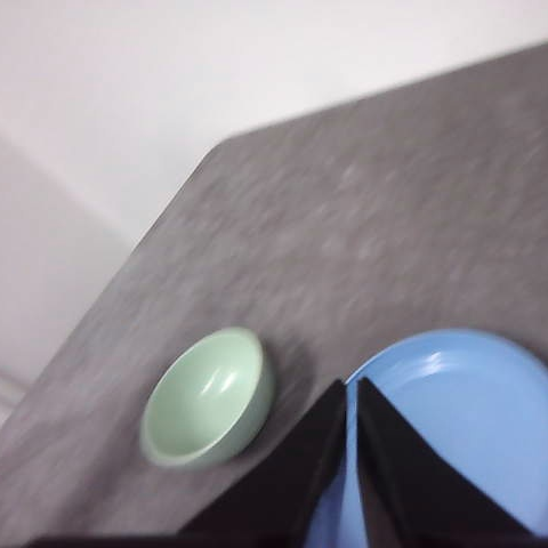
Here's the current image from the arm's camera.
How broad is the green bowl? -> Edge to edge, the green bowl spans 0.135 metres.
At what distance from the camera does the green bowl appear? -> The camera sees the green bowl at a depth of 0.539 metres.
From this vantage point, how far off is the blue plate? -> Relative to the camera, the blue plate sits at a depth of 0.373 metres.
